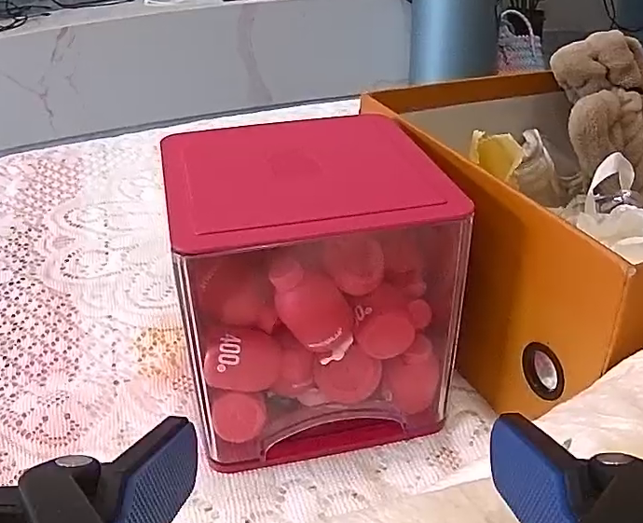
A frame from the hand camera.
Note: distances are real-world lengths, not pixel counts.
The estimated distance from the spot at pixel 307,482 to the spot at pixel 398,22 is 174 cm.
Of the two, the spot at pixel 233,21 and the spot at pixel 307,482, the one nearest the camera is the spot at pixel 307,482.
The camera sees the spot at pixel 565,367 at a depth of 27 cm.
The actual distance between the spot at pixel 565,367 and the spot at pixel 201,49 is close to 160 cm.
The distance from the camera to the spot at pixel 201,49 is 170 cm.
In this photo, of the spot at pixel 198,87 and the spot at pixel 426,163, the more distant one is the spot at pixel 198,87.
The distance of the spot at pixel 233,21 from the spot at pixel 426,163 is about 154 cm.
